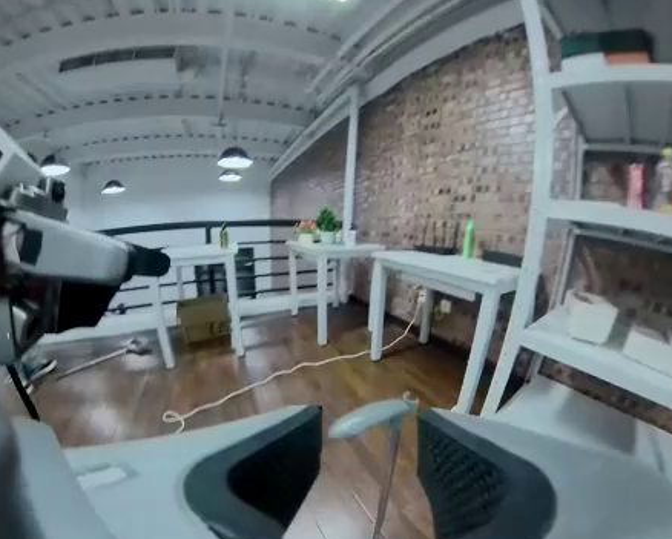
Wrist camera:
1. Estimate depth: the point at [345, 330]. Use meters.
Roughly 1.980 m.
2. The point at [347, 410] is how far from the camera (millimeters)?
Roughly 1047 mm from the viewpoint.
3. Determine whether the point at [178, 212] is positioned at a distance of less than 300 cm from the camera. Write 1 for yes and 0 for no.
0
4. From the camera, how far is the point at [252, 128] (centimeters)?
436.0 cm or so.
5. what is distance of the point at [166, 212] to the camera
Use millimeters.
The point at [166, 212] sits about 5535 mm away.
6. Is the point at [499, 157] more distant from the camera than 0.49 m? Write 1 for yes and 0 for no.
1
